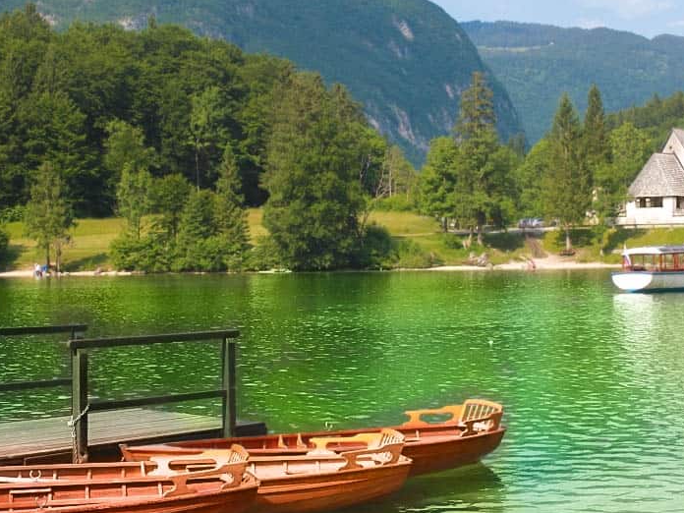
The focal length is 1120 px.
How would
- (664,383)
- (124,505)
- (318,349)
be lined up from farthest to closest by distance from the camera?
(318,349) > (664,383) > (124,505)

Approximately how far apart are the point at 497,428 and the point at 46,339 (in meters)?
32.6

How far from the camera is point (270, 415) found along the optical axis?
2964 centimetres

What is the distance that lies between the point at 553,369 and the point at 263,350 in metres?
12.2

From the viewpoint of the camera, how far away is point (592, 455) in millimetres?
24080

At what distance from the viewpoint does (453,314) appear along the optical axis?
59.7 metres

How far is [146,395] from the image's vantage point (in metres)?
33.1

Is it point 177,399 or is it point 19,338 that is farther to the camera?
point 19,338

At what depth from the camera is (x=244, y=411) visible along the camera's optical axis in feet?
99.6

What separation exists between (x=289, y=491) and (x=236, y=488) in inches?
57.7

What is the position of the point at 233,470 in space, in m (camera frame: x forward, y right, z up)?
(18.18, -1.74, -3.43)

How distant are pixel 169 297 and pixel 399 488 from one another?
56.9 m

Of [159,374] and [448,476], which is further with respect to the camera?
[159,374]

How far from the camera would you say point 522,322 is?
178ft

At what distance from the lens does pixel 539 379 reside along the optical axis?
34955 mm

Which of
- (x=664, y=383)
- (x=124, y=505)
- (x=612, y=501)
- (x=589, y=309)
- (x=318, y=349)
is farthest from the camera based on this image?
(x=589, y=309)

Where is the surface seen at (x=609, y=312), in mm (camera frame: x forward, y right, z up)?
(60706, 14602, -3037)

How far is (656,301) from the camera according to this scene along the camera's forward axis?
7014cm

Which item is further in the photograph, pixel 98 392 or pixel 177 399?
pixel 98 392

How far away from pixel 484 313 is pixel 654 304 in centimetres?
1316

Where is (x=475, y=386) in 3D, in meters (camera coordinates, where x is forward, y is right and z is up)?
(33.78, 4.01, -3.93)

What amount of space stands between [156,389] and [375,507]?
50.8 feet

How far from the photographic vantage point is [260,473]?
64.6 feet
